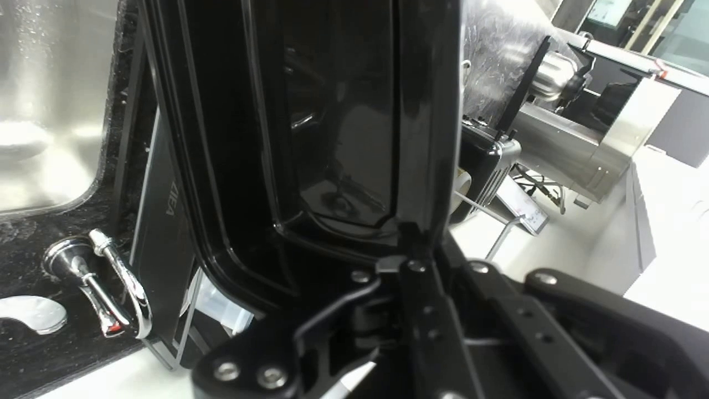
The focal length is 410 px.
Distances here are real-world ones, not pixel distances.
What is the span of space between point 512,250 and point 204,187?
3.903ft

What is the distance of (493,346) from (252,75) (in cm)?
17.1

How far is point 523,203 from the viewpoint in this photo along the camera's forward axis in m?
1.56

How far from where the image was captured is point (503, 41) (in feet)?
4.04

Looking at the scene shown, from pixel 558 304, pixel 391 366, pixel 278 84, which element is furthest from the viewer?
pixel 278 84

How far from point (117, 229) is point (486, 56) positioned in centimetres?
107.5

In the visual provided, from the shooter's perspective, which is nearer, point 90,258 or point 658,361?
point 658,361

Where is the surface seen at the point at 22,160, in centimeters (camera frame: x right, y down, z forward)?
(-37.0, -4.5, 45.5)

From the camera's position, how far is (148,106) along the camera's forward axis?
1.188 feet

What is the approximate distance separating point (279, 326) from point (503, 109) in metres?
1.70

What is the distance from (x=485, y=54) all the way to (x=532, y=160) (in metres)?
0.69

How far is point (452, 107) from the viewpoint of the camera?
13.6 cm

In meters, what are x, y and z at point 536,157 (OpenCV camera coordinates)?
(0.747, -0.181, 1.668)

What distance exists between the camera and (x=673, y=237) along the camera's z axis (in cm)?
45.6

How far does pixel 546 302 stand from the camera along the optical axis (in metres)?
0.12

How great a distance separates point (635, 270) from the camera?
1.370 ft

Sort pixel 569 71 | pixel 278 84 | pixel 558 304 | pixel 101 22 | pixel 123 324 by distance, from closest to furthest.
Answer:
pixel 558 304 → pixel 278 84 → pixel 101 22 → pixel 123 324 → pixel 569 71

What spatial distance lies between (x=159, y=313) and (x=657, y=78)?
1620 mm

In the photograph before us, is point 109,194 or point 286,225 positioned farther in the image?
point 109,194

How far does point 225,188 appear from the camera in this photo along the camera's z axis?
21.3 cm

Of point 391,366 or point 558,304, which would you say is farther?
point 558,304

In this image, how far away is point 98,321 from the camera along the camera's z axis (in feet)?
1.45

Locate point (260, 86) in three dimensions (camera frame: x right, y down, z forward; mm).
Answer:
(-49, -60, 212)
